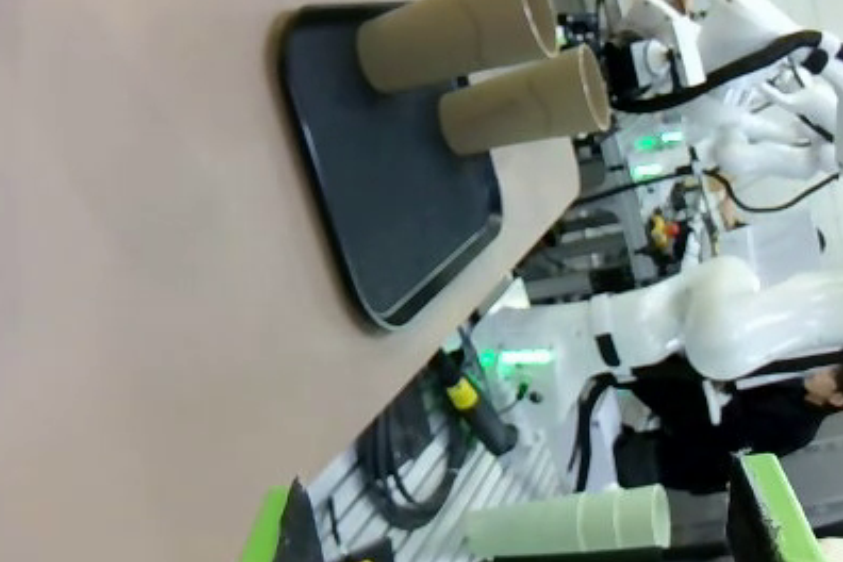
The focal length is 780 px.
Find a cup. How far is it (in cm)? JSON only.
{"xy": [492, 20], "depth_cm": 59.3}
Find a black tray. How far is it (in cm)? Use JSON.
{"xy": [407, 207], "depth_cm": 68.0}
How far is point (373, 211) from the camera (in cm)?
62.7
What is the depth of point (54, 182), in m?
0.34
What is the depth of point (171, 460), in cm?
37.7
